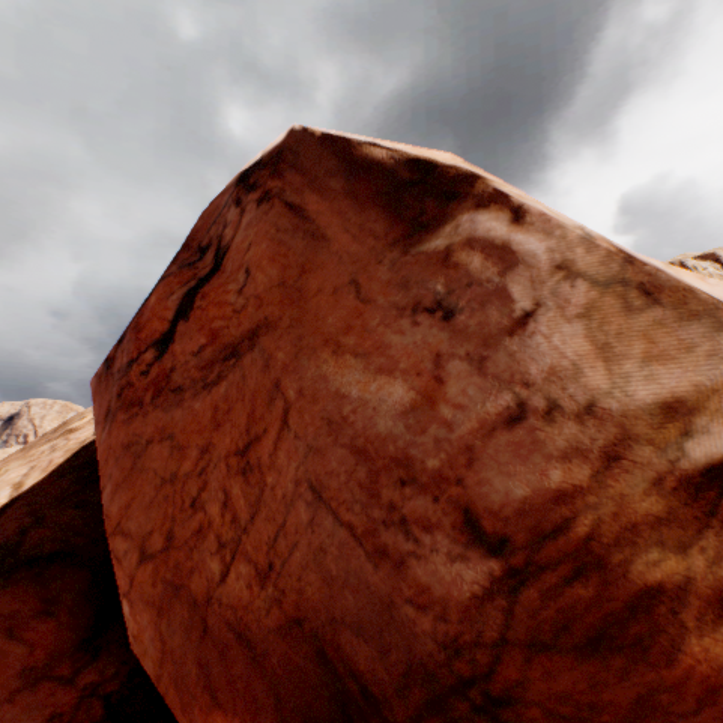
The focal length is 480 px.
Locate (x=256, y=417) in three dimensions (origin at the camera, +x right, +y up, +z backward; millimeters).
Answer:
(-1312, -687, -5821)

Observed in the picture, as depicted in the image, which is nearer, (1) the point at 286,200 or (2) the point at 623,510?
(2) the point at 623,510

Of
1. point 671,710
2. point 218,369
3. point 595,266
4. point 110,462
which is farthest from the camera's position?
point 110,462

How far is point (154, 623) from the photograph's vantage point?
6392 mm

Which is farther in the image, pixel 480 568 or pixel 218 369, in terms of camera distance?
pixel 218 369

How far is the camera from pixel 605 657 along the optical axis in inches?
141

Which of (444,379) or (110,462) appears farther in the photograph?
(110,462)

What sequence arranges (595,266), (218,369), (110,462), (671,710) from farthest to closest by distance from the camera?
(110,462) → (218,369) → (595,266) → (671,710)

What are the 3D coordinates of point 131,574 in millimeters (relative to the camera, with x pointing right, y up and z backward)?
(-3373, -3118, -6669)

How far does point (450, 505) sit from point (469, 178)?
134 inches

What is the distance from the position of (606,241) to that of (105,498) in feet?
24.8

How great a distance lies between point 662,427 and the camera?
153 inches

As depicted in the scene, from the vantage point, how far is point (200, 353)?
675 centimetres

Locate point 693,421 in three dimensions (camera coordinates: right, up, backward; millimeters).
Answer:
(2532, -468, -3860)

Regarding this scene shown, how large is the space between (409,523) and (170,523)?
392cm

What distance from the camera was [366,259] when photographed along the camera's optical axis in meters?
5.63

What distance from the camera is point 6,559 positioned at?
808 centimetres

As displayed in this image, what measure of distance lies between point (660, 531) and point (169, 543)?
18.9 ft

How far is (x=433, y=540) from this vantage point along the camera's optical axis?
4.08 metres

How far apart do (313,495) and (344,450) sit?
586 millimetres

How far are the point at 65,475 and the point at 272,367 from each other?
711 cm

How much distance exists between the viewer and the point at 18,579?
307 inches

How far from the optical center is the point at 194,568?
6106 millimetres
